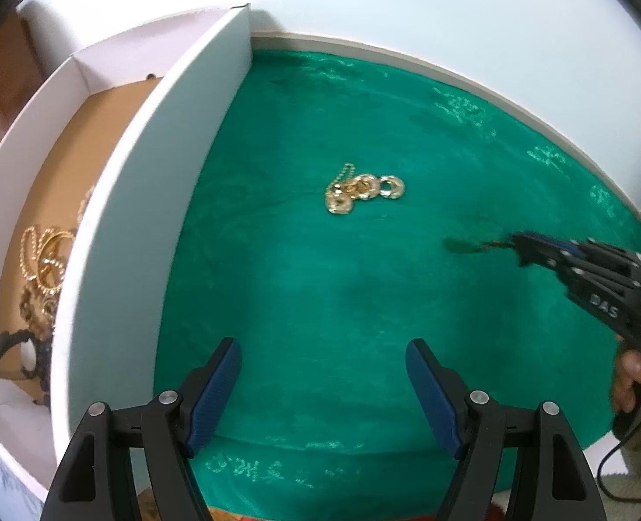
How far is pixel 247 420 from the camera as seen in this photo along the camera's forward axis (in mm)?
169

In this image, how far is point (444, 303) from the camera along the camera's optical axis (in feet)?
0.701

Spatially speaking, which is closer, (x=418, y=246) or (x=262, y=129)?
(x=418, y=246)

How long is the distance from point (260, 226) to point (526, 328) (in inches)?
11.07

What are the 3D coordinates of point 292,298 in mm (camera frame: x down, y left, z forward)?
(29, 21, 202)

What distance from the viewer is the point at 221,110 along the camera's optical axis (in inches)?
9.62

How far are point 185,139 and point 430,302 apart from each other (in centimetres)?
24.3

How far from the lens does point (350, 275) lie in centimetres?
21.3

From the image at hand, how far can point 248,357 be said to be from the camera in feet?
0.607

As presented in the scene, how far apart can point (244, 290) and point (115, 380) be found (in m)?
0.118

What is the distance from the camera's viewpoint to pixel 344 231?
22.5cm

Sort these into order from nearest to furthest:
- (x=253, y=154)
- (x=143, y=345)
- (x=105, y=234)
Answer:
(x=105, y=234) → (x=143, y=345) → (x=253, y=154)

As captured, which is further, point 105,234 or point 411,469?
point 411,469

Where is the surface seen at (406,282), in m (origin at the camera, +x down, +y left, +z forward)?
(0.018, -0.071, 0.216)

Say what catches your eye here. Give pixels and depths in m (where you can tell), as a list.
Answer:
- strand [468, 245]
- white box [118, 227]: 0.121 m
- green cloth [324, 297]: 0.205 m

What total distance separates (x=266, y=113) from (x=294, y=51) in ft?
0.387

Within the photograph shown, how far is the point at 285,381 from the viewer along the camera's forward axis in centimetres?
18.2

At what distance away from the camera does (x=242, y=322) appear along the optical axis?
7.59 inches
